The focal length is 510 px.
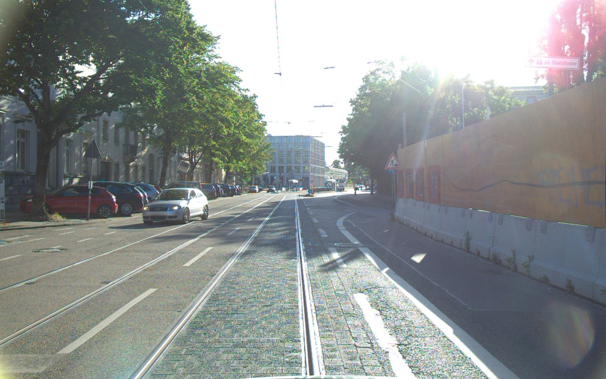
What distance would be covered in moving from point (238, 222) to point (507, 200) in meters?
11.5

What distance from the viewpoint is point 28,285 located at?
25.4 ft

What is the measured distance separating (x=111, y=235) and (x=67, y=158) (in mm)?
21982

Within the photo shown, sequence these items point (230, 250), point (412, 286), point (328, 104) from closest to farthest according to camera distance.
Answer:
point (412, 286), point (230, 250), point (328, 104)

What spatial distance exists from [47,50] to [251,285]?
40.9 ft

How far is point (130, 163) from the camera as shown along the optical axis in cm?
4634

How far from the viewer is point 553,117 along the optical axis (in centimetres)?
853

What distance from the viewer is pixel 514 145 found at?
10.2 meters

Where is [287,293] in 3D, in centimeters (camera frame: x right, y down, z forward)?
(-28, 141, 705)

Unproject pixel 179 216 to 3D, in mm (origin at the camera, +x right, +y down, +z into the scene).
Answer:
(-5132, 1129, 20394)

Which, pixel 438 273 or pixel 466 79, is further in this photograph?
pixel 466 79

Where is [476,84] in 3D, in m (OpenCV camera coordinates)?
(11.68, -6.77, 35.40)

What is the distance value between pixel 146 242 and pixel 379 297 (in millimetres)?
8231

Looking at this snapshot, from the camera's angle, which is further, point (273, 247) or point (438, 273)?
point (273, 247)

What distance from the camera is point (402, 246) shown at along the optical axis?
12796mm

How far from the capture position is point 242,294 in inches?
276

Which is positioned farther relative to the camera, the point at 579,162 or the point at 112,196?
the point at 112,196

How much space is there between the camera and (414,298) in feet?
22.5

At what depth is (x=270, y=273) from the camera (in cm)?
851

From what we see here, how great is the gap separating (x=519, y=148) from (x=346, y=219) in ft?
41.3

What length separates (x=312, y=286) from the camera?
7.45 metres

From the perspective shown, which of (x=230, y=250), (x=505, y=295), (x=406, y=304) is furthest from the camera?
(x=230, y=250)

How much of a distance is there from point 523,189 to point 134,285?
7340 mm
